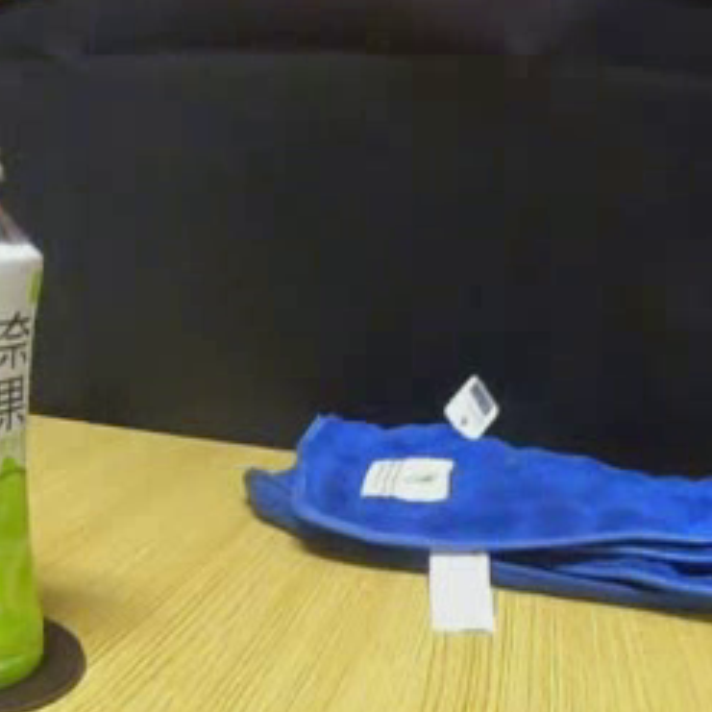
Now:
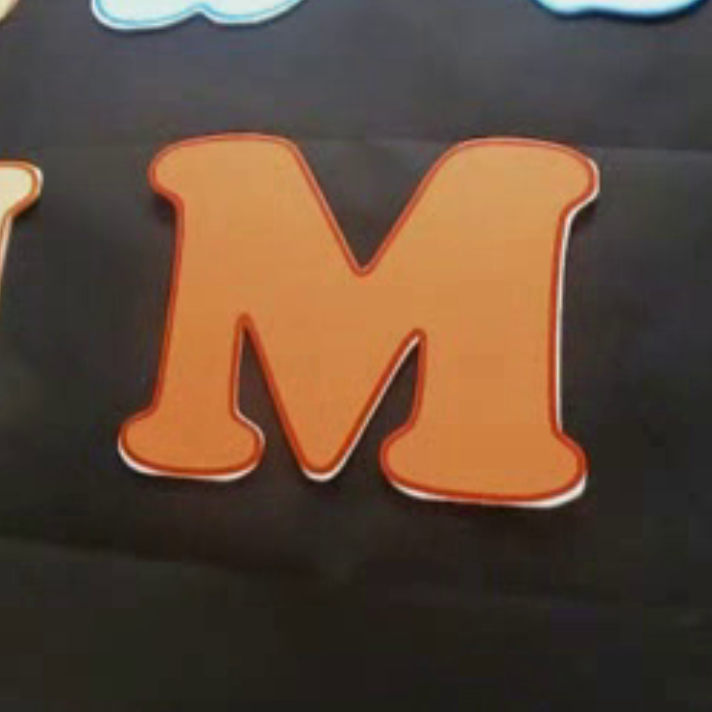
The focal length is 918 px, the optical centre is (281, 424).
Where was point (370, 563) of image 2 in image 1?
[567, 38]
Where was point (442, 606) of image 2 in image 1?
[657, 106]
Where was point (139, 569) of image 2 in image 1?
[289, 80]
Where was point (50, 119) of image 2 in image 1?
out of view
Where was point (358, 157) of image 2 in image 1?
out of view
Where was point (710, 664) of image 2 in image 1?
out of view
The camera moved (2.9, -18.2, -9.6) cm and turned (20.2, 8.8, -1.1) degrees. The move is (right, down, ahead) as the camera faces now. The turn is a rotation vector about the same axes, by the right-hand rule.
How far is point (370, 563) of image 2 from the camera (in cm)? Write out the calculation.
In image 1: (567, 38)
Lens distortion: too large to triangulate
Estimated depth: about 69.2 cm
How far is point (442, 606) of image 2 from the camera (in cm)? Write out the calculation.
In image 1: (657, 106)
Lens distortion: too large to triangulate
Estimated depth: about 67.6 cm
